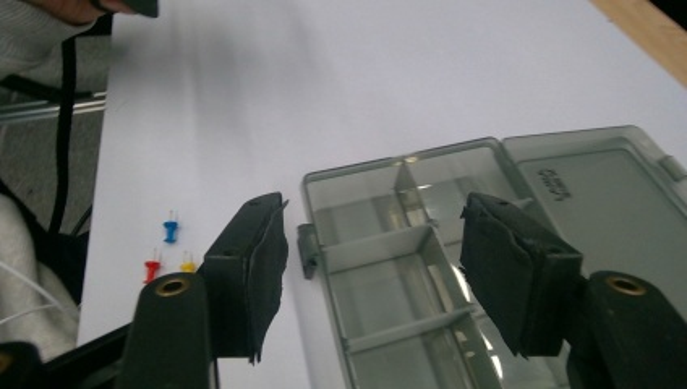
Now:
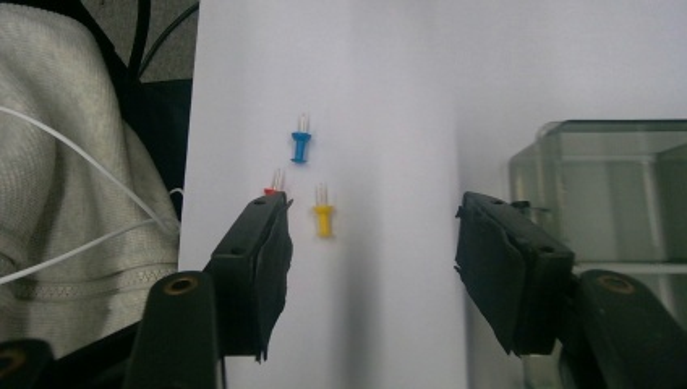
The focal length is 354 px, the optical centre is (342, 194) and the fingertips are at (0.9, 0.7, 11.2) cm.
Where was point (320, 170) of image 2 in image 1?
[185, 244]
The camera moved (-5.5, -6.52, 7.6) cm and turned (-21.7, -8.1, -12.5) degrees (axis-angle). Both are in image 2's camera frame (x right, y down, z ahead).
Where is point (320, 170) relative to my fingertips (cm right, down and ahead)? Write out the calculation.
In image 1: (185, 244)
Lens distortion: small
With the camera's turn undone = (185, 244) rotated by (21.7, 8.1, 12.5) degrees = (245, 80)
Parallax in y = 80 − 170 = -90 px
Pixels from centre = 80 − 194 = -114 px
Depth = (focal length × move down − pixels from centre × move ahead) / parallax = (354 × (-6.52) − (-114) × 7.6) / (-90) = (-2308.08 − (-866.4)) / (-90) = -1441.68 / (-90) = 16.0 cm
Right of the camera = (x − centre x) × depth / focal length = (320 − 342) × 16.0 / 354 = -1.0 cm
Down from the camera = (y − centre y) × depth / focal length = (170 − 194) × 16.0 / 354 = -1.1 cm
From the fingertips = (right, down, depth) − fingertips = (-1.0, -1.1, 16.0) − (0.9, 0.7, 11.2) = (-1.9, -1.8, 4.8) cm
Between the fingers? no
